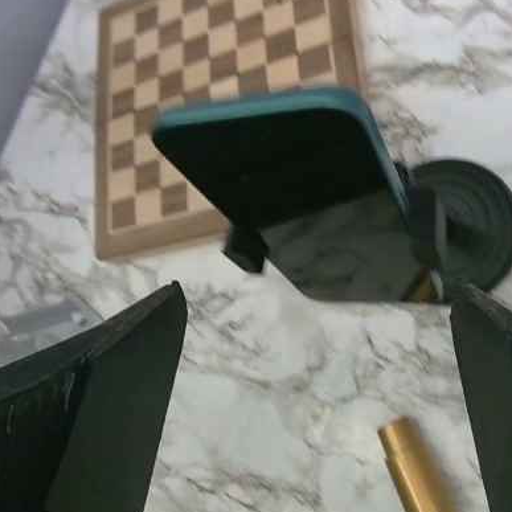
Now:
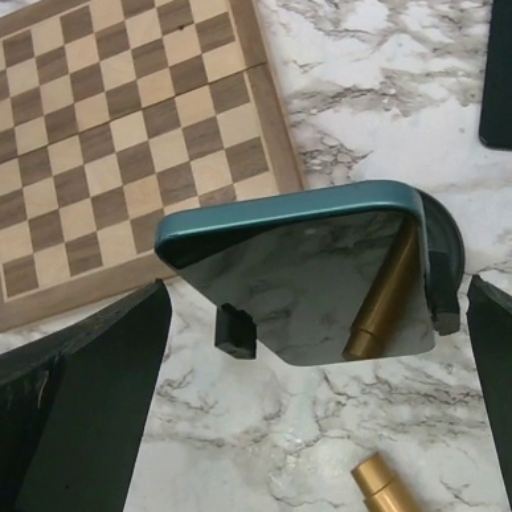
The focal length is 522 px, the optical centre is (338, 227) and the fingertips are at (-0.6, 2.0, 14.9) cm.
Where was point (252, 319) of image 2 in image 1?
[263, 241]
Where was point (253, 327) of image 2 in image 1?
[262, 246]
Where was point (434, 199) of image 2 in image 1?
[498, 178]
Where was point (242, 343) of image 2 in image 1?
[245, 253]
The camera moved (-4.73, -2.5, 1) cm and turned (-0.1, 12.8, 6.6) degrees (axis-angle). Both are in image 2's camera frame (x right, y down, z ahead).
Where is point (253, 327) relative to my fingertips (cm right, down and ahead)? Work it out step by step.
In image 1: (262, 246)
Lens distortion: small
Without the rotation = (262, 246) rotated by (0.1, -12.8, -6.6) degrees = (140, 262)
Disparity in x = 140 - 253 = -113 px
Pixels from centre = 140 - 338 = -198 px
Depth = (focal length × move right - pixels from centre × move ahead) / disparity = (522 × (-4.73) - (-198) × 1) / (-113) = (-2469.06 - (-198)) / (-113) = -2271.06 / (-113) = 20.1 cm
Right of the camera = (x - centre x) × depth / focal length = (253 - 338) × 20.1 / 522 = -3.3 cm
Down from the camera = (y - centre y) × depth / focal length = (327 - 227) × 20.1 / 522 = 3.9 cm
From the fingertips = (right, down, depth) - fingertips = (-3.3, 3.9, 20.1) - (-0.6, 2.0, 14.9) = (-2.7, 1.9, 5.2) cm
Is that point where the fingertips would close? no
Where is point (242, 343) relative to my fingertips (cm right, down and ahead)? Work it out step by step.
In image 1: (245, 253)
Lens distortion: small
Without the rotation = (245, 253) rotated by (0.1, -12.8, -6.6) degrees = (122, 272)
Disparity in x = 122 - 242 = -120 px
Pixels from centre = 122 - 338 = -216 px
Depth = (focal length × move right - pixels from centre × move ahead) / disparity = (522 × (-4.73) - (-216) × 1) / (-120) = (-2469.06 - (-216)) / (-120) = -2253.06 / (-120) = 18.8 cm
Right of the camera = (x - centre x) × depth / focal length = (242 - 338) × 18.8 / 522 = -3.5 cm
Down from the camera = (y - centre y) × depth / focal length = (343 - 227) × 18.8 / 522 = 4.2 cm
From the fingertips = (right, down, depth) - fingertips = (-3.5, 4.2, 18.8) - (-0.6, 2.0, 14.9) = (-2.9, 2.2, 3.9) cm
Is that point where the fingertips would close? no
